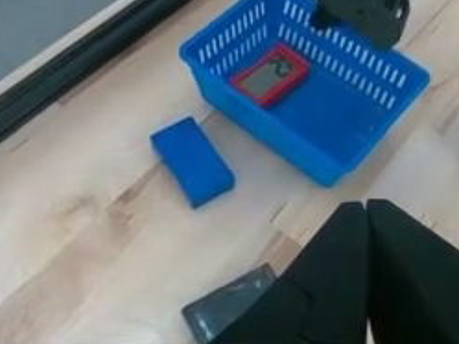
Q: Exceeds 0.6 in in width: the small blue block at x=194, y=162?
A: yes
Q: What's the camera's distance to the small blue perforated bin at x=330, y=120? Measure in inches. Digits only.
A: 18.4
